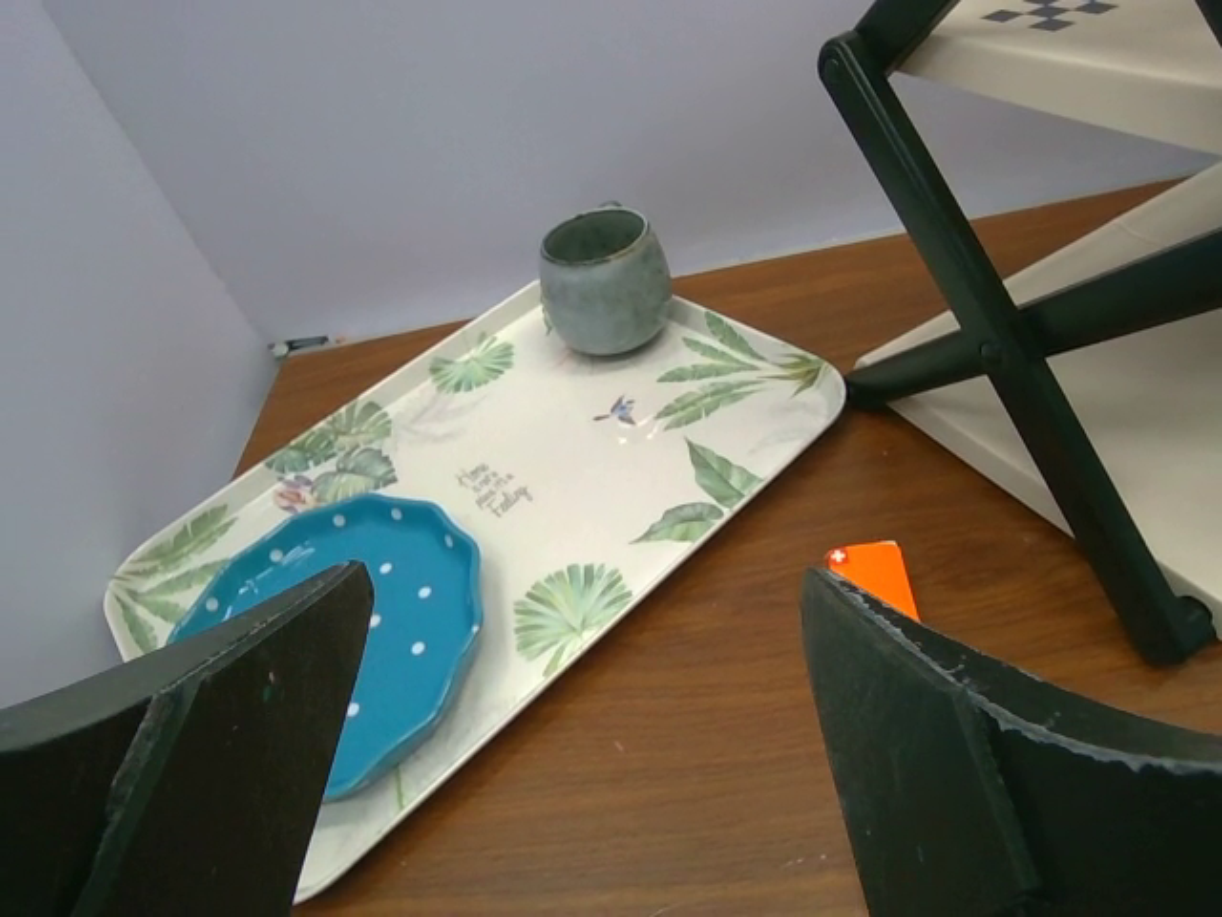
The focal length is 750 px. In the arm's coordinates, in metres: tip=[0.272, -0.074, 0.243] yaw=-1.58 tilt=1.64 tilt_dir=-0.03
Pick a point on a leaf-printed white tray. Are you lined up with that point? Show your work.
Leaf-printed white tray: at (587, 472)
Going straight down, the gripper lands at: (717, 912)
Offset right in the picture ≈ -0.057 m
Offset up in the picture ≈ 0.256 m
Picture right, in the arm's axes = (cos(yaw), sin(yaw)) = (cos(-1.58), sin(-1.58)) = (-0.009, -1.000)
Picture up, in the arm's axes = (-sin(yaw), cos(yaw)) = (1.000, -0.009)
Move = offset right · picture right + offset up · picture up = -0.057 · (-0.009, -1.000) + 0.256 · (1.000, -0.009) = (0.257, 0.055) m
New position = tip + move = (0.272, -0.074) + (0.257, 0.055) = (0.529, -0.019) m
Length of the move = √(0.257² + 0.055²) = 0.263 m
Lined up (within 0.02 m)? 0.263 ≥ 0.02, so no
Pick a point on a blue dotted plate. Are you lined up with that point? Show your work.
Blue dotted plate: at (422, 562)
Going straight down, the gripper lands at: (717, 912)
Offset right in the picture ≈ -0.155 m
Offset up in the picture ≈ 0.191 m
Picture right, in the arm's axes = (cos(yaw), sin(yaw)) = (cos(-1.58), sin(-1.58)) = (-0.009, -1.000)
Picture up, in the arm's axes = (-sin(yaw), cos(yaw)) = (1.000, -0.009)
Move = offset right · picture right + offset up · picture up = -0.155 · (-0.009, -1.000) + 0.191 · (1.000, -0.009) = (0.192, 0.153) m
New position = tip + move = (0.272, -0.074) + (0.192, 0.153) = (0.464, 0.079) m
Length of the move = √(0.192² + 0.153²) = 0.246 m
Lined up (within 0.02 m)? 0.246 ≥ 0.02, so no
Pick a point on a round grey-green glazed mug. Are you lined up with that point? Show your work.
Round grey-green glazed mug: at (604, 276)
Going straight down, the gripper lands at: (717, 912)
Offset right in the picture ≈ -0.029 m
Offset up in the picture ≈ 0.362 m
Picture right, in the arm's axes = (cos(yaw), sin(yaw)) = (cos(-1.58), sin(-1.58)) = (-0.009, -1.000)
Picture up, in the arm's axes = (-sin(yaw), cos(yaw)) = (1.000, -0.009)
Move = offset right · picture right + offset up · picture up = -0.029 · (-0.009, -1.000) + 0.362 · (1.000, -0.009) = (0.362, 0.026) m
New position = tip + move = (0.272, -0.074) + (0.362, 0.026) = (0.634, -0.048) m
Length of the move = √(0.362² + 0.026²) = 0.363 m
Lined up (within 0.02 m)? 0.363 ≥ 0.02, so no
